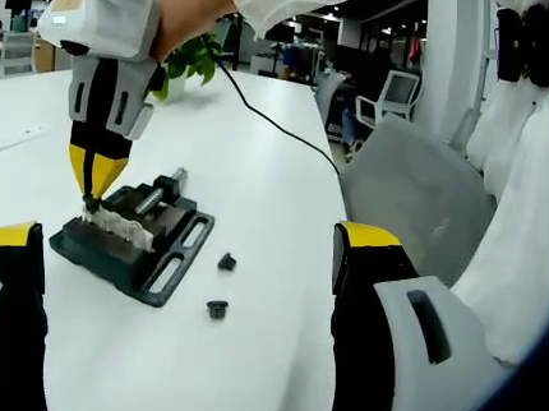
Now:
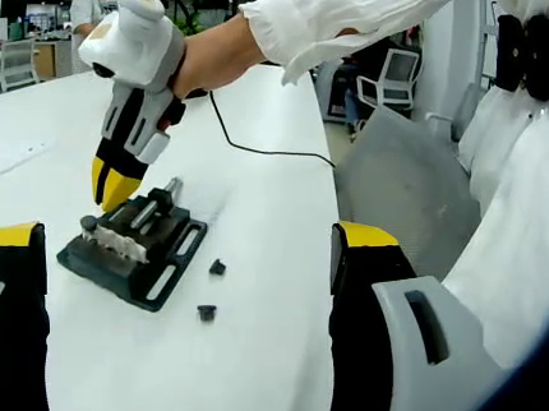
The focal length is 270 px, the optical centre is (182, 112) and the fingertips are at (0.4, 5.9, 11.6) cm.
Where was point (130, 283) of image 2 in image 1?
[132, 273]
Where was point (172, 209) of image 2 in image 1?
[179, 200]
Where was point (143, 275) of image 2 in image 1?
[147, 265]
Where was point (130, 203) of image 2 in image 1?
[133, 190]
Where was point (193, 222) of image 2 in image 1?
[200, 215]
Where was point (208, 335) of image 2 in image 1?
[216, 332]
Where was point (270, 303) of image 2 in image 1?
[281, 300]
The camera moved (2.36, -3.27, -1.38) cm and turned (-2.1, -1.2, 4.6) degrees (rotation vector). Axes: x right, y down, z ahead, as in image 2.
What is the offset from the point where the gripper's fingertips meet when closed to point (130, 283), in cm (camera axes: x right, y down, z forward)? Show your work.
Same point in image 1: (132, 273)
Lens distortion: too large to triangulate
Estimated depth ≈ 21.6 cm
Right of the camera ≈ -4.9 cm
Down from the camera ≈ 16.3 cm
From the fingertips = (right, down, depth) − fingertips = (-4.9, 16.3, 21.6) − (0.4, 5.9, 11.6) = (-5.3, 10.4, 10.0) cm
Between the fingers? no
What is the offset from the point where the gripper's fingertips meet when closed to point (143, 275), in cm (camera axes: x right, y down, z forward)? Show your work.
Same point in image 1: (147, 265)
Lens distortion: too large to triangulate
Estimated depth ≈ 23.9 cm
Right of the camera ≈ -4.0 cm
Down from the camera ≈ 16.7 cm
From the fingertips = (right, down, depth) − fingertips = (-4.0, 16.7, 23.9) − (0.4, 5.9, 11.6) = (-4.4, 10.8, 12.3) cm
Between the fingers? no
